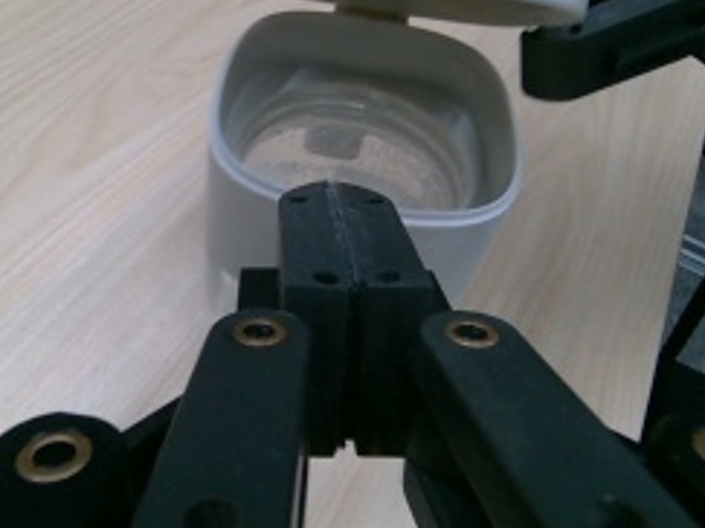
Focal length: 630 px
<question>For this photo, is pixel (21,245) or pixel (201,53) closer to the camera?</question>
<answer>pixel (21,245)</answer>
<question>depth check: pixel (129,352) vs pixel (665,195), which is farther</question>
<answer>pixel (665,195)</answer>
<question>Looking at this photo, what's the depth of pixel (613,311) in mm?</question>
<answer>267</answer>
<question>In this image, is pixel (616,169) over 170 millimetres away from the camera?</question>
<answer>yes</answer>
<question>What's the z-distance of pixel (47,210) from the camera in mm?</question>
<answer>241</answer>
